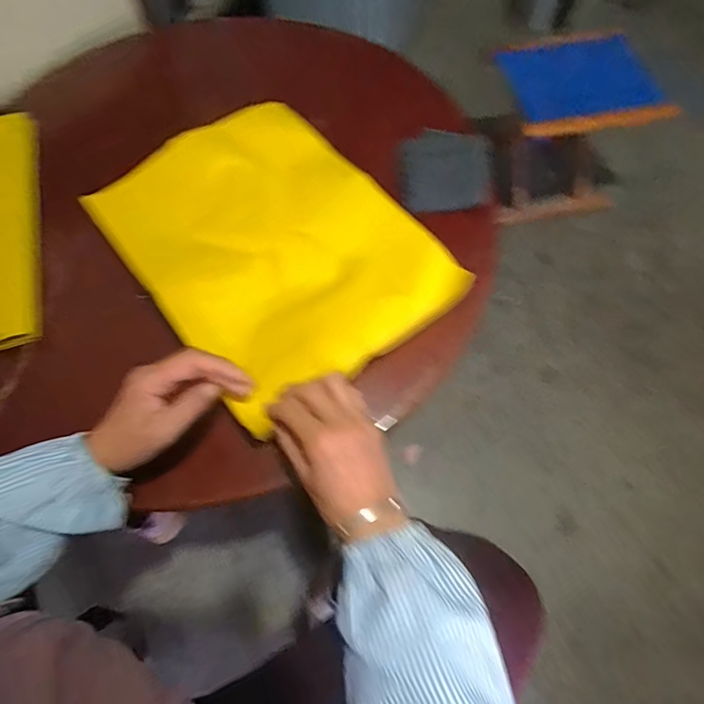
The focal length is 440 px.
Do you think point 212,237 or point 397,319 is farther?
point 212,237

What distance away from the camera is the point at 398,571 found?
310 mm

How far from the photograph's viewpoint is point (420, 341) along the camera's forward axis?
0.498 meters

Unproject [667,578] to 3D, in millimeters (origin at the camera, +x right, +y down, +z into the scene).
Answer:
(619, 444, 872)

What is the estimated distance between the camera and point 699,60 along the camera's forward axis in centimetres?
179.4

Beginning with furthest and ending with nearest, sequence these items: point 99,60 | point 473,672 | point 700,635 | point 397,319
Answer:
1. point 700,635
2. point 99,60
3. point 397,319
4. point 473,672

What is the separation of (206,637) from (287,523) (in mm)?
242

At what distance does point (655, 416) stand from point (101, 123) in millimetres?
1282

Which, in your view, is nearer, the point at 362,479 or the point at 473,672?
the point at 473,672

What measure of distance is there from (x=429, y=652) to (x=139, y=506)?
0.993 feet

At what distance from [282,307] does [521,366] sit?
754mm

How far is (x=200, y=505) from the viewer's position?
1.443 feet

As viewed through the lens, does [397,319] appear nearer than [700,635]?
Yes

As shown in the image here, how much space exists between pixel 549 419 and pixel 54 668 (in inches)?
39.43

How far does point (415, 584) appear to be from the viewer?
30.3cm

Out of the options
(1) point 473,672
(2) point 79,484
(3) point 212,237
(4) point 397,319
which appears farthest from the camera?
(3) point 212,237

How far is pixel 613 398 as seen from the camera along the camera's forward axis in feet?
3.303

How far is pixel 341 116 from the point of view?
2.115 feet

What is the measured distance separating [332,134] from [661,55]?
1894mm

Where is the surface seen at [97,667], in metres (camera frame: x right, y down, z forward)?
(-0.150, 0.186, 0.262)

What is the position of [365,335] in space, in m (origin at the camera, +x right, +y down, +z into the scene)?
(0.014, -0.017, 0.453)

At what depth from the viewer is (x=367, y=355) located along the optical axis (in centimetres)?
46.1

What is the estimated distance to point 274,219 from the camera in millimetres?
498
